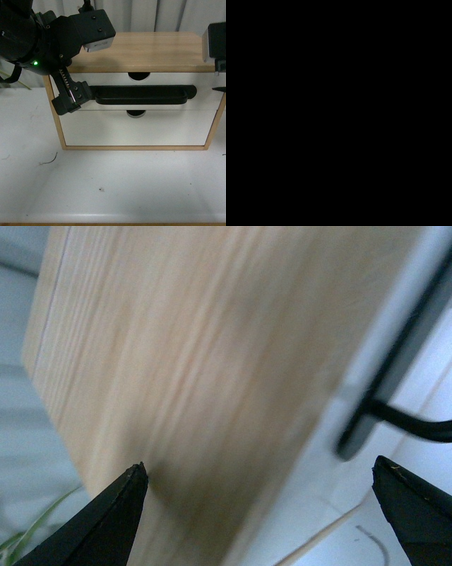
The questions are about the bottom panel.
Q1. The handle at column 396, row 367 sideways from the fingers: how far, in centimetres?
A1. right 4.3 centimetres

